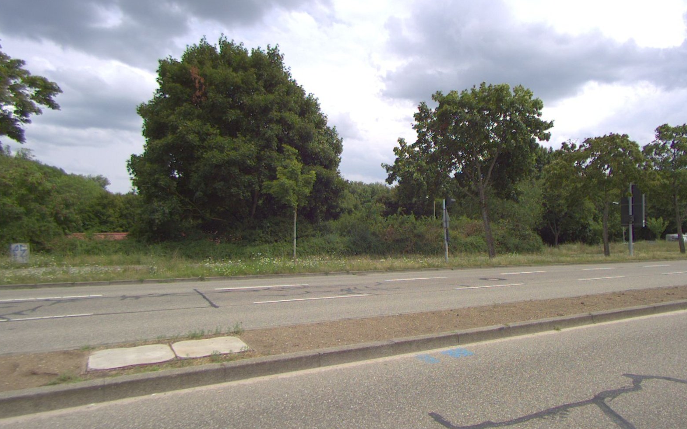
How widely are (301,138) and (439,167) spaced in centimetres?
941

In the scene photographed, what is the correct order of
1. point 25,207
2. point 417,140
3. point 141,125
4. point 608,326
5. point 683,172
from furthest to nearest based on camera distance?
point 683,172
point 417,140
point 141,125
point 25,207
point 608,326

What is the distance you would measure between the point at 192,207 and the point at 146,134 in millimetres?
6732

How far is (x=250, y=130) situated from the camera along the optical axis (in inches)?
939

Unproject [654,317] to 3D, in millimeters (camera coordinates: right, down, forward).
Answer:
(5314, 1694, 7172)

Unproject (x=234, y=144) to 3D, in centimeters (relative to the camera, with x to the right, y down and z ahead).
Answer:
(-555, -342, 2236)

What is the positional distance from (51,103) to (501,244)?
97.8 feet

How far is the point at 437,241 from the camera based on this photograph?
3053 cm

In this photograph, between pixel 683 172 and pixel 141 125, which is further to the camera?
pixel 683 172

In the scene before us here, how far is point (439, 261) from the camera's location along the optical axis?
21.6m

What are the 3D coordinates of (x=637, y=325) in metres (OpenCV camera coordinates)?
(4.66, 1.69, 6.65)

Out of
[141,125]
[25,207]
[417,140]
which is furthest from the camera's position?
[417,140]

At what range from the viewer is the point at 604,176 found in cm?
2953

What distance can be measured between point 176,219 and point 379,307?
1800 centimetres

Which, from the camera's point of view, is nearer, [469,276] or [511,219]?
[469,276]

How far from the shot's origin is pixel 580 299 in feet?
26.1

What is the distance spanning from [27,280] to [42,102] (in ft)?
19.3

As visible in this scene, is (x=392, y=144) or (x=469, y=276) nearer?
(x=469, y=276)

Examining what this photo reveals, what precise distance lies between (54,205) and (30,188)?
143 cm

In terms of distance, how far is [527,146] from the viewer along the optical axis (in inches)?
947

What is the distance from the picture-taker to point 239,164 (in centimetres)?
2635

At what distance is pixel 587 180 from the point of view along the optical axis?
3060 centimetres

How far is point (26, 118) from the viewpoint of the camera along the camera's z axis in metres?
15.2
